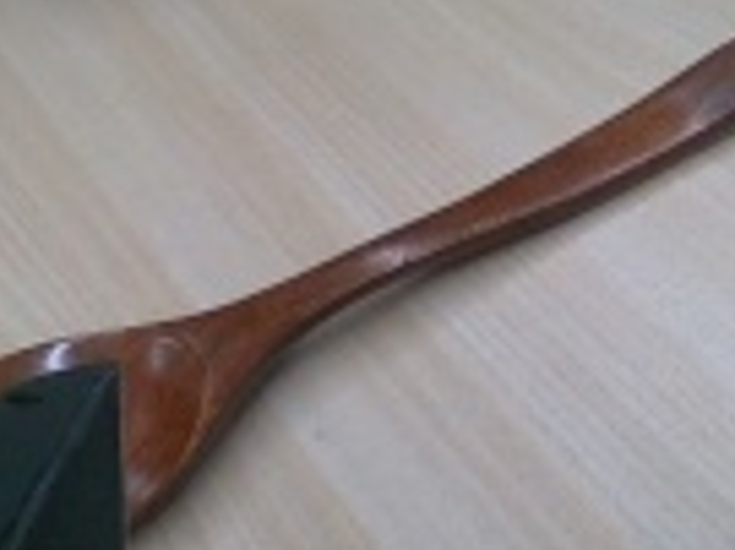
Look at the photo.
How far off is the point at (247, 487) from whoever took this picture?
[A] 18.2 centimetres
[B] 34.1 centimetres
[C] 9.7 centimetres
[A] 18.2 centimetres
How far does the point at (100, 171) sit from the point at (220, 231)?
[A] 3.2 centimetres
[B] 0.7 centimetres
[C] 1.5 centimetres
[A] 3.2 centimetres
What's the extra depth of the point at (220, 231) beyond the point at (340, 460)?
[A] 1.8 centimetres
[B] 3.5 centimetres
[B] 3.5 centimetres
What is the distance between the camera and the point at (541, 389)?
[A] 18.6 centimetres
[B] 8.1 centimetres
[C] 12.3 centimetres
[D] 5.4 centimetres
[A] 18.6 centimetres
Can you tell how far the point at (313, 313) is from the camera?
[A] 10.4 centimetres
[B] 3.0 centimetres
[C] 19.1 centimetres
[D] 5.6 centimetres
[C] 19.1 centimetres
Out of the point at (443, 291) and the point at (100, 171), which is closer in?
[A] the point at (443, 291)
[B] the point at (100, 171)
[A] the point at (443, 291)
